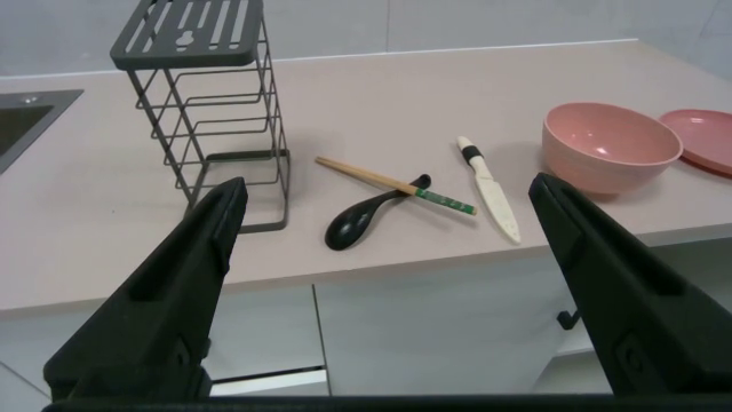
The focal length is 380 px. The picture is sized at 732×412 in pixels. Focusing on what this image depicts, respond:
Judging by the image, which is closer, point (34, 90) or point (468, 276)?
point (468, 276)

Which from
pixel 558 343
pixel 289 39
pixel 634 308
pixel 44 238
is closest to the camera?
pixel 634 308

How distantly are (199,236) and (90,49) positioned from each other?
900mm

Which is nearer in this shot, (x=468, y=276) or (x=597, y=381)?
(x=468, y=276)

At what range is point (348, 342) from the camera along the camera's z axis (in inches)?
19.86

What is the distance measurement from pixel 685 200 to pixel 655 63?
1.682 ft

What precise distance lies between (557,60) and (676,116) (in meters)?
0.297

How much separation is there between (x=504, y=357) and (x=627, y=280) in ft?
1.999

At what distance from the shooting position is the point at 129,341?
69 millimetres

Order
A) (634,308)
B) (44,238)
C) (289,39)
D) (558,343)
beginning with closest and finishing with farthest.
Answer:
(634,308) < (44,238) < (558,343) < (289,39)

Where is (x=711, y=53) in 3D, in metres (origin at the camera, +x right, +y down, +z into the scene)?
(0.909, -0.412, 0.968)

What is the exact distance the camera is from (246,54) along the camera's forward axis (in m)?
0.304

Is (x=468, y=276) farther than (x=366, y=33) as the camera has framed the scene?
No

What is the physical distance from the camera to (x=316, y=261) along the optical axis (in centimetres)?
39.2

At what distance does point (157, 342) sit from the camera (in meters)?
0.070

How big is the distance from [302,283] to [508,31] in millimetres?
774

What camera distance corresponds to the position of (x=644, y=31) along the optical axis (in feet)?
2.943

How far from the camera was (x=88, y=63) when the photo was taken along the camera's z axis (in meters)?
0.777

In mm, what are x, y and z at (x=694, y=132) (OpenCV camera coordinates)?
(518, -124, 579)

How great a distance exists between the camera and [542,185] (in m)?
0.121

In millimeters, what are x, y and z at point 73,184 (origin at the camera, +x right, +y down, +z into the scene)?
(-388, -36, 500)

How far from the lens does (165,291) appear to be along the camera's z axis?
0.282 ft

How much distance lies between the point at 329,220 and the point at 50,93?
667mm
